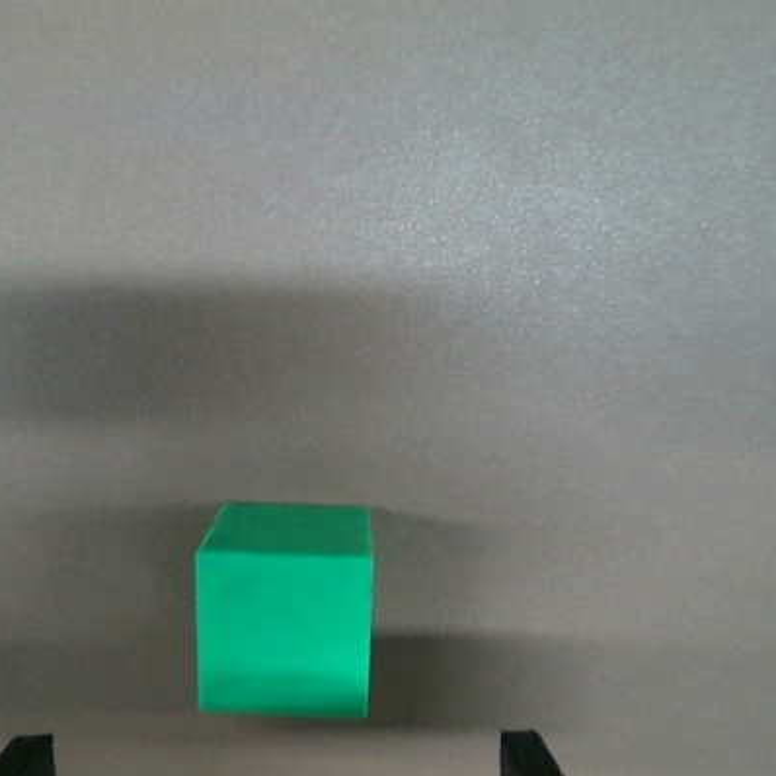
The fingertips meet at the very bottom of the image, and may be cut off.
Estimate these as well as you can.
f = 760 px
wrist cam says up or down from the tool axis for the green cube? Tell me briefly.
Nudge it up.
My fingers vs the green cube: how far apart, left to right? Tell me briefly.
Approximately 0.002 m right.
